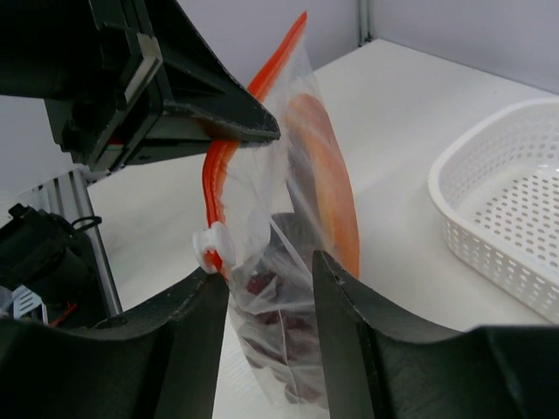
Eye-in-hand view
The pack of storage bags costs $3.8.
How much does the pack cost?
The pack costs $3.8.

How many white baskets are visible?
Just one

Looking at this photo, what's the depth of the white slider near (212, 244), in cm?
12.5

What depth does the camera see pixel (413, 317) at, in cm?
8.2

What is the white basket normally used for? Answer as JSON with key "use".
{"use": "holding or storing items"}

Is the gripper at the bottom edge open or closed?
Open

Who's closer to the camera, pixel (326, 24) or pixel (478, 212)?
pixel (478, 212)

